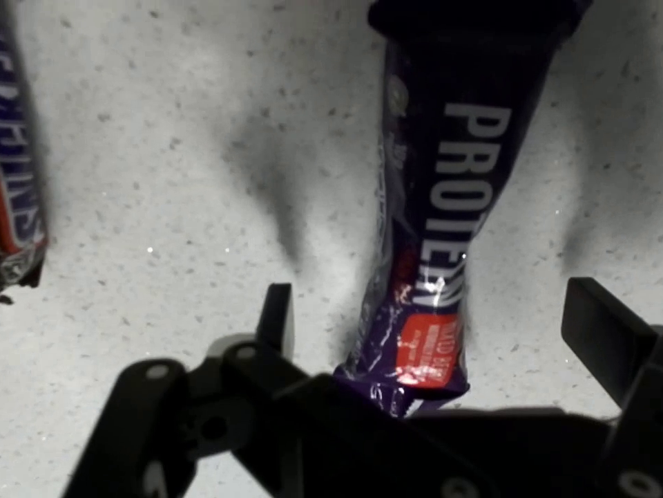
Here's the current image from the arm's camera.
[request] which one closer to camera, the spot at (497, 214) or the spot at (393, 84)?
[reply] Pretty sure it's the spot at (393, 84).
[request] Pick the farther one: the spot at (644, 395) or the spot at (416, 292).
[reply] It's the spot at (416, 292).
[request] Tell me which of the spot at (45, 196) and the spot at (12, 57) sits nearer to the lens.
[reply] The spot at (12, 57) is closer to the camera.
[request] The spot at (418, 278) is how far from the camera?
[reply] Maybe 5.5 inches.
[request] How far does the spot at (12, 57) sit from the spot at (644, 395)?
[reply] Straight line: 6.4 inches.
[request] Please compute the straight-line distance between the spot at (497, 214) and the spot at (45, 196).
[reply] Around 5.4 inches, point to point.
